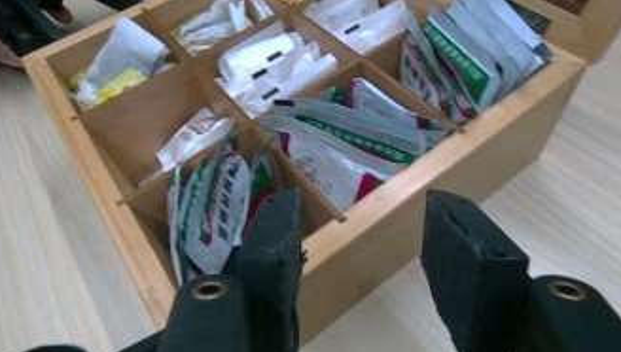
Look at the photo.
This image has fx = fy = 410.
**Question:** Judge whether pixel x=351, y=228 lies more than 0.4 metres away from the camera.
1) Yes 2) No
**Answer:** 2)

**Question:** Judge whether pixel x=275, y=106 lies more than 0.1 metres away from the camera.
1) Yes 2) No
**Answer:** 1)

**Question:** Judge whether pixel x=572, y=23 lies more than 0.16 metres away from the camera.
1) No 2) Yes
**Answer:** 2)

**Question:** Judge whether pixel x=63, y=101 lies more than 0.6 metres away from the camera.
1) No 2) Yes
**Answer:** 1)

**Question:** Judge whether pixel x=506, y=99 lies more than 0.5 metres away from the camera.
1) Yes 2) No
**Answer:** 2)

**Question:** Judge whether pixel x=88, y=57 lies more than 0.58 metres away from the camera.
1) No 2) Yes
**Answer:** 1)

